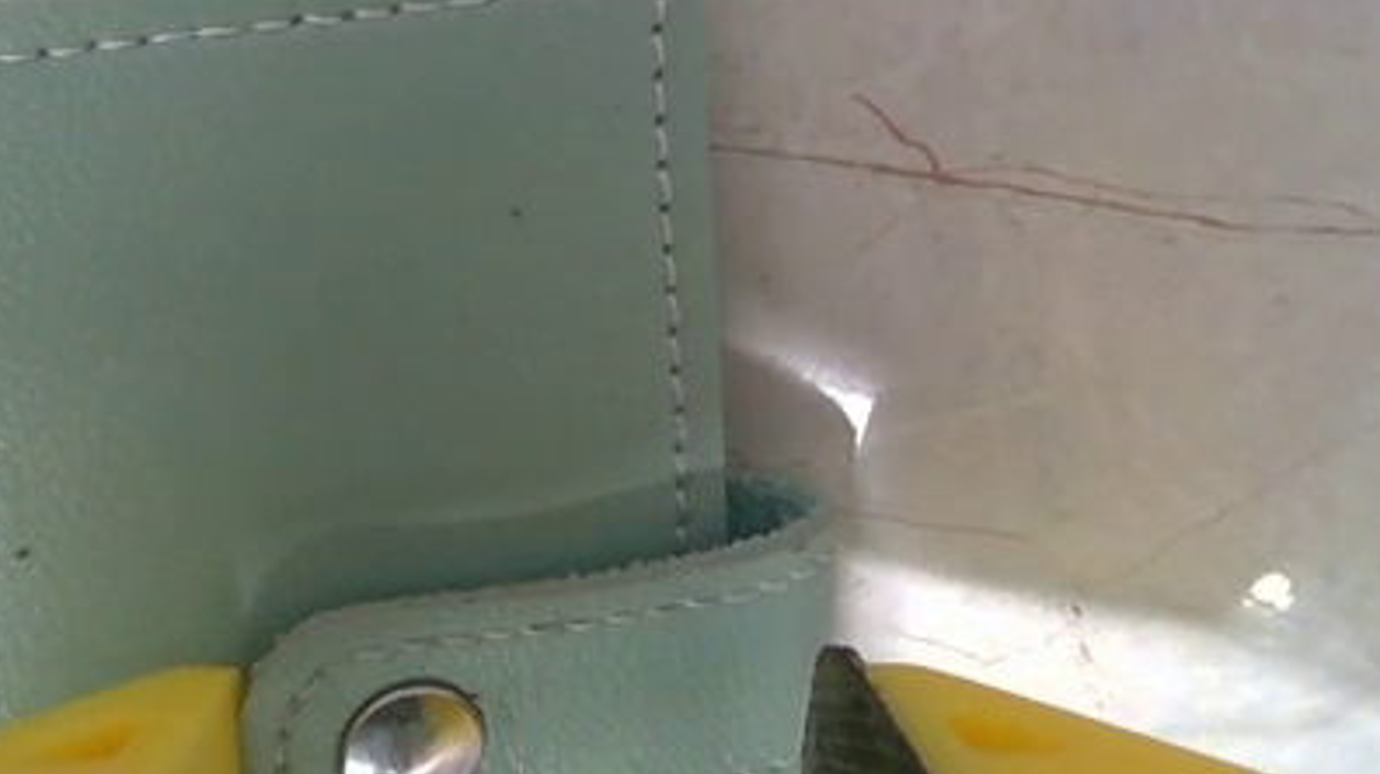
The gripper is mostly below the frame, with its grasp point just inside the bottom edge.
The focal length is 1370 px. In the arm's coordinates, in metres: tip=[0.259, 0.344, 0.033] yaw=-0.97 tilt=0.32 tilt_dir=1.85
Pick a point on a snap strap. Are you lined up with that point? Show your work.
Snap strap: pixel (573, 723)
Where the gripper would land: (542, 737)
Error right in the image ≈ 0.002 m
Error up in the image ≈ 0.001 m
Image right, in the arm's axes = (cos(yaw), sin(yaw)) = (cos(-0.97), sin(-0.97)) = (0.565, -0.825)
Image up, in the arm's axes = (-sin(yaw), cos(yaw)) = (0.825, 0.565)
Move = error right * image right + error up * image up = 0.002 * (0.565, -0.825) + 0.001 * (0.825, 0.565) = (0.002, -0.001) m
Goal = tip + move = (0.259, 0.344) + (0.002, -0.001) = (0.261, 0.343) m
Distance to move = sqrt(0.002^2 + (-0.001)^2) = 0.002 m
Lined up (within 0.02 m)? 0.002 < 0.02, so yes
